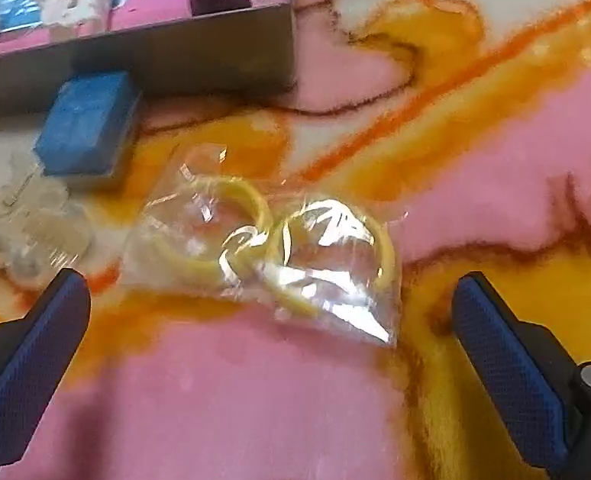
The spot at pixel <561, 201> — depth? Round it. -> ~0.14 m
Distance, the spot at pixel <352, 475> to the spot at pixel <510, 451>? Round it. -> ~0.04 m
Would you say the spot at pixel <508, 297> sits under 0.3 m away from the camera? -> Yes
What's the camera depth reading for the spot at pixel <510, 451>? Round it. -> ~0.11 m
